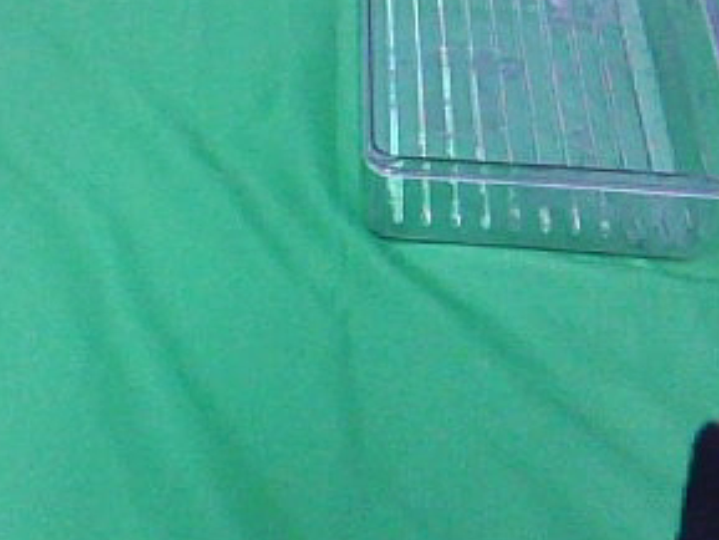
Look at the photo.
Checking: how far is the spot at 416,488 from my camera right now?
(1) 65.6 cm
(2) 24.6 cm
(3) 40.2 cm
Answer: 3
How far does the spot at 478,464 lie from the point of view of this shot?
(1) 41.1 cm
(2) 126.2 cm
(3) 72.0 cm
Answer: 1
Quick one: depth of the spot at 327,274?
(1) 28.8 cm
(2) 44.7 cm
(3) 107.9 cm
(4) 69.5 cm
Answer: 2
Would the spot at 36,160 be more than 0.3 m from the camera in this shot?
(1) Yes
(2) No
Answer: 1
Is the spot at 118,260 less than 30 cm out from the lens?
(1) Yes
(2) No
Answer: 2
